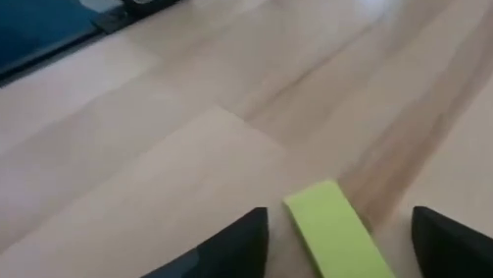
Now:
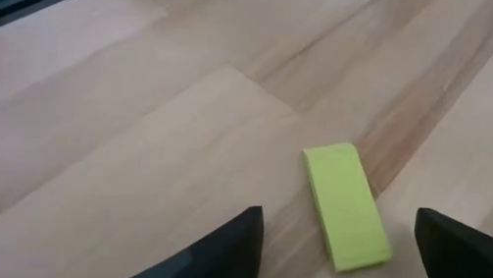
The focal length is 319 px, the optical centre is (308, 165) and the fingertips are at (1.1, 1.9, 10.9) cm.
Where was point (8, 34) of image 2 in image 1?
[16, 90]
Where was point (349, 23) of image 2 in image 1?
[342, 52]
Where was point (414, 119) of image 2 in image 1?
[411, 146]
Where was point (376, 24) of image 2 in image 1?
[371, 50]
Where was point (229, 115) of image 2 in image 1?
[217, 155]
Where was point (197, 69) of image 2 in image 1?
[187, 111]
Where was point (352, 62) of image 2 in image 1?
[345, 91]
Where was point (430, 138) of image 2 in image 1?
[428, 166]
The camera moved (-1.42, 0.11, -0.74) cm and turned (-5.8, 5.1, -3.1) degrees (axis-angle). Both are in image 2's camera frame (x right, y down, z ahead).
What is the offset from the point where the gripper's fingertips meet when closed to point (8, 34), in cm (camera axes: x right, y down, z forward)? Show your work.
Same point in image 1: (16, 90)
Lens distortion: small
With the camera's turn undone = (16, 90) rotated by (5.8, -5.1, 3.1) degrees = (-47, 27)
Parallax in x = -47 - 8 = -55 px
Pixels from centre = -47 - 308 = -355 px
Depth = (focal length · move right - pixels from centre · move ahead) / parallax = (319 · (-1.42) - (-355) · (-0.74)) / (-55) = (-452.98 - 262.7) / (-55) = -715.68 / (-55) = 13.0 cm
Right of the camera ≈ -12.4 cm
Down from the camera ≈ -5.4 cm
Offset = (right, down, depth) - fingertips = (-12.4, -5.4, 13.0) - (1.1, 1.9, 10.9) = (-13.5, -7.3, 2.1) cm
Would the fingertips close on that exact spot? no
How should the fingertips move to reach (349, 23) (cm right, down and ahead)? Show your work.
Same point in image 1: (342, 52)
Lens distortion: small
With the camera's turn undone = (342, 52) rotated by (5.8, -5.1, 3.1) degrees = (321, 16)
Parallax in x = 321 - 349 = -28 px
Pixels from centre = 321 - 308 = 13 px
Depth = (focal length · move right - pixels from centre · move ahead) / parallax = (319 · (-1.42) - 13 · (-0.74)) / (-28) = (-452.98 - (-9.62)) / (-28) = -443.36 / (-28) = 15.8 cm
Right of the camera = (x - centre x) · depth / focal length = (349 - 308) · 15.8 / 319 = 2.0 cm
Down from the camera = (y - centre y) · depth / focal length = (23 - 165) · 15.8 / 319 = -7.0 cm
Offset = (right, down, depth) - fingertips = (2.0, -7.0, 15.8) - (1.1, 1.9, 10.9) = (0.9, -8.9, 4.9) cm
Would the fingertips close on that exact spot? no
